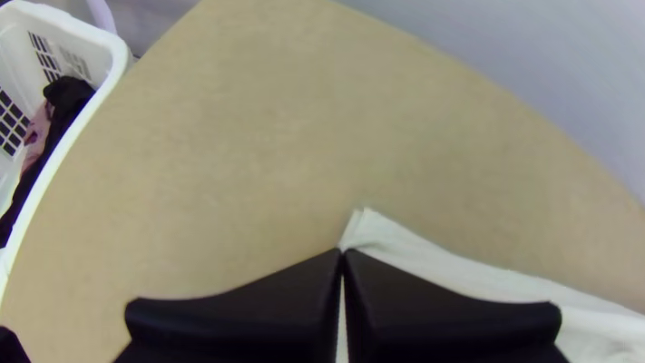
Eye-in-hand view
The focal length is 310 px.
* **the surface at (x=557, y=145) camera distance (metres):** 0.25
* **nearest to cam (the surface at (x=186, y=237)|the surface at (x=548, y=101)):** surface at (x=186, y=237)
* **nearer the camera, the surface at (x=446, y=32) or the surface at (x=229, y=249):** surface at (x=229, y=249)
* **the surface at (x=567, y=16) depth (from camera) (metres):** 0.20
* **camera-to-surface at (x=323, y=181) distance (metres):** 0.20
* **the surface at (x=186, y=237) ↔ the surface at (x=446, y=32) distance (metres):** 0.31
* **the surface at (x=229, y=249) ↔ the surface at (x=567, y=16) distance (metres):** 0.35
